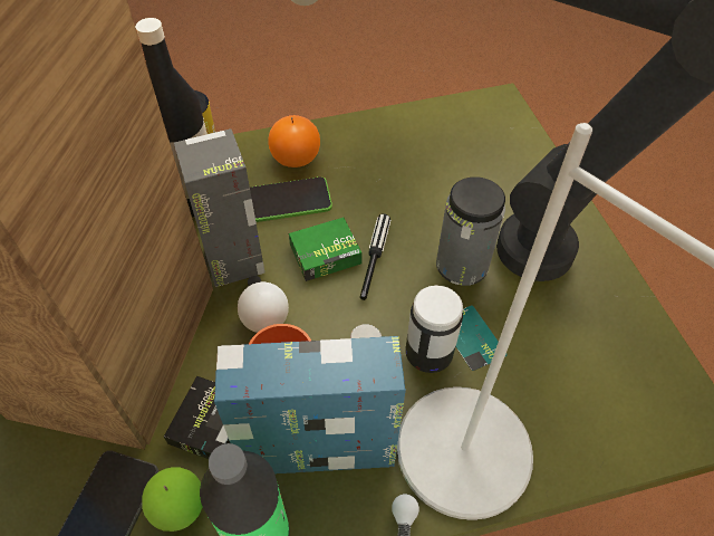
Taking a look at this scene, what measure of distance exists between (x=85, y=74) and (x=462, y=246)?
496 millimetres

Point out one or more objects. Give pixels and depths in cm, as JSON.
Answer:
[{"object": "screwdriver", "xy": [375, 250], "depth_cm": 91.8}, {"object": "jar", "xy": [434, 328], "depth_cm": 73.9}, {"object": "bulb", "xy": [405, 513], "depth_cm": 69.4}, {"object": "card", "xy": [475, 340], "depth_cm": 85.3}]

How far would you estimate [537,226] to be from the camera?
838mm

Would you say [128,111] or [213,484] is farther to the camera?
[128,111]

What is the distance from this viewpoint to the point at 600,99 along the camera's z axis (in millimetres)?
2375

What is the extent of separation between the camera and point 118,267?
615 millimetres

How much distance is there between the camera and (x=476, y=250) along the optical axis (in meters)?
0.837

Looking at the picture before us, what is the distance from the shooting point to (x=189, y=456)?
0.756 meters

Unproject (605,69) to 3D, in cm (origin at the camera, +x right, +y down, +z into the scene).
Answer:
(94.0, -75.1, 248.1)

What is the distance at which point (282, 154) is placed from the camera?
0.996 metres

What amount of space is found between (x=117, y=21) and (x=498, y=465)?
59.9 centimetres

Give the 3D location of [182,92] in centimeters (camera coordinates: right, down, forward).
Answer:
(-22.6, -22.7, 82.6)

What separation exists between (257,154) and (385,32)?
1764mm

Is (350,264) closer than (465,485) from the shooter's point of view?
No

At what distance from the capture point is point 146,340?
0.707 meters

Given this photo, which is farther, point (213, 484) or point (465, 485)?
point (465, 485)

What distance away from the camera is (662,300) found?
6.072 ft

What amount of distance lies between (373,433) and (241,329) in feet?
0.892
